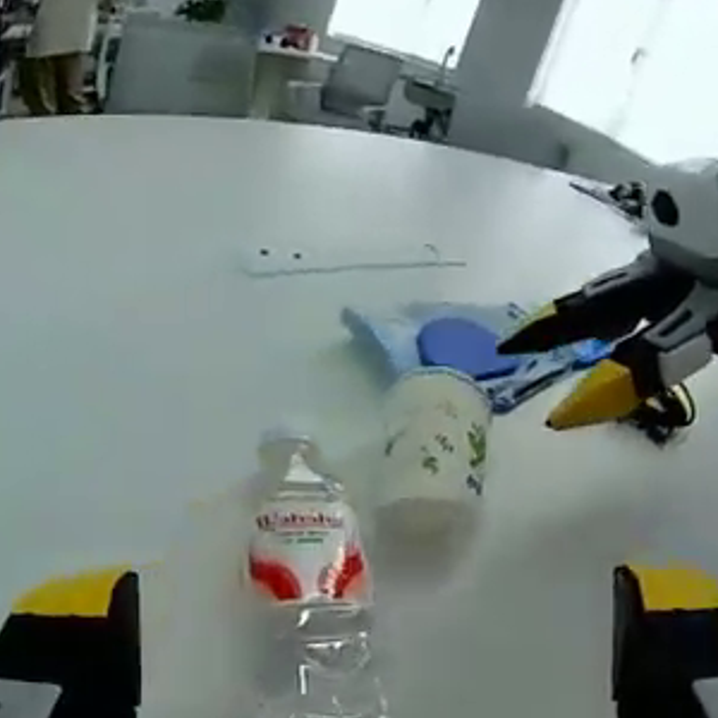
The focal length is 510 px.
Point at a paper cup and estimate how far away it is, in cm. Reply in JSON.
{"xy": [439, 408], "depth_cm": 26.7}
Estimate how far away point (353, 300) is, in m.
0.461
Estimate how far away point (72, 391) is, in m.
0.273
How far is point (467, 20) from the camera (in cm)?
290.5
